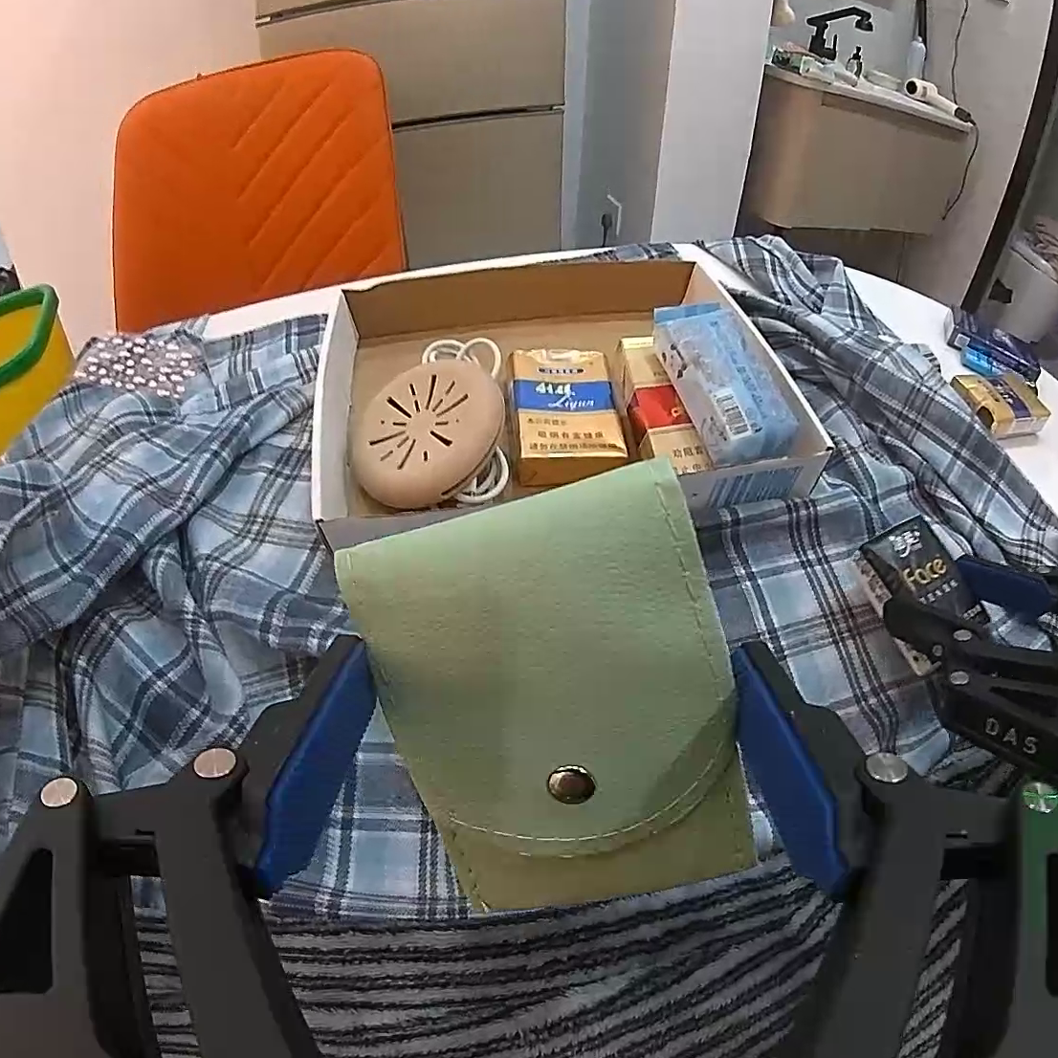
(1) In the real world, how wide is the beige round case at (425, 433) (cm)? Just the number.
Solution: 8.3
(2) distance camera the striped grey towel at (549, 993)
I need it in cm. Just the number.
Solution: 12.0
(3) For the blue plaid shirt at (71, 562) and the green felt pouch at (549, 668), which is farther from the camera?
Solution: blue plaid shirt
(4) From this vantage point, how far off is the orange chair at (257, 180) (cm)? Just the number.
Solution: 50.7
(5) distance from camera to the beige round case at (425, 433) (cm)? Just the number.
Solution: 27.3
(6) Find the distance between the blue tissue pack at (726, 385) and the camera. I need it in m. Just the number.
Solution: 0.255
